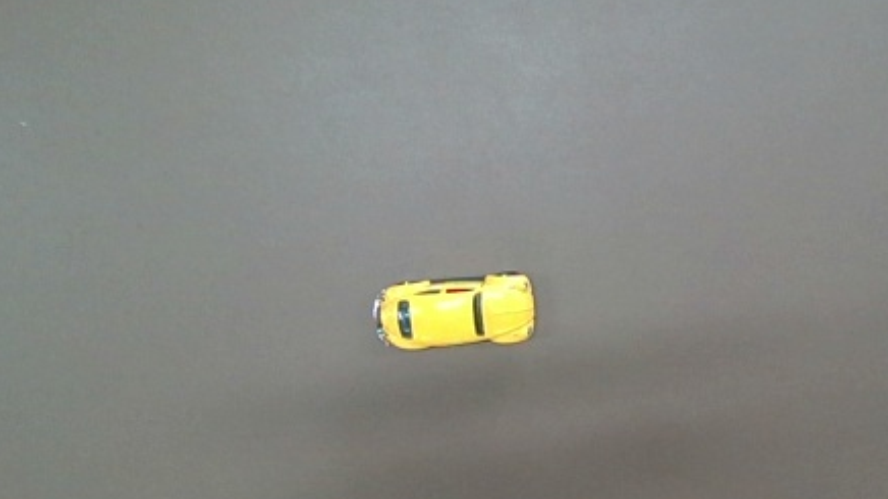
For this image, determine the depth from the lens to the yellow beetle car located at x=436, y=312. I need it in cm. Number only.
53.1
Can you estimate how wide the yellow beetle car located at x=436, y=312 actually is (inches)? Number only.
1.8
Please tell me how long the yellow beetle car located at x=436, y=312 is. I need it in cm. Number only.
11.2
